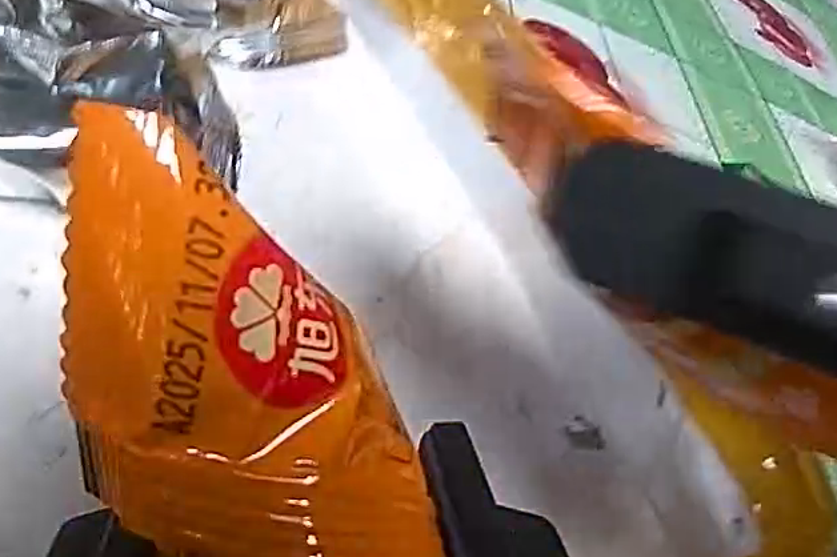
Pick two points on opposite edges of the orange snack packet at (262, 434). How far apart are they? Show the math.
Physical size ~ 3.6 cm
Opposite edges: (132, 532), (369, 354)
Size in the image = sqrt((369 - 132)**2 + (532 - 354)**2) = 296 px
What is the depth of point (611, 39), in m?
0.36
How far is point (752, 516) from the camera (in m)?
0.15
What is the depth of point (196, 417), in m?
0.09
